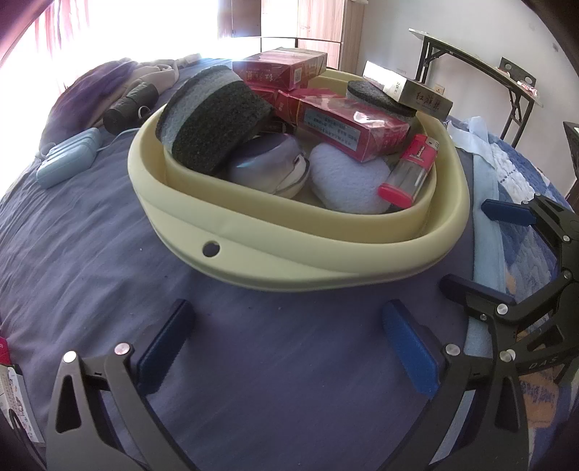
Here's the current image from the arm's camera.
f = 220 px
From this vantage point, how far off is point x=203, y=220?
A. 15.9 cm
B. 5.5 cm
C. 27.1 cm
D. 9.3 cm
D. 9.3 cm
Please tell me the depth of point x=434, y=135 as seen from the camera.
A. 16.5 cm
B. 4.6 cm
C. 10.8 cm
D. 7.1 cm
A. 16.5 cm
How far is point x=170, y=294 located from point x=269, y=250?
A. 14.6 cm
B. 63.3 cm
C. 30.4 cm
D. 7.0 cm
D. 7.0 cm
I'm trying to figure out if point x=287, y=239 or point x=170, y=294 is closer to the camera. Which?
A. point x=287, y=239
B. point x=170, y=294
A. point x=287, y=239
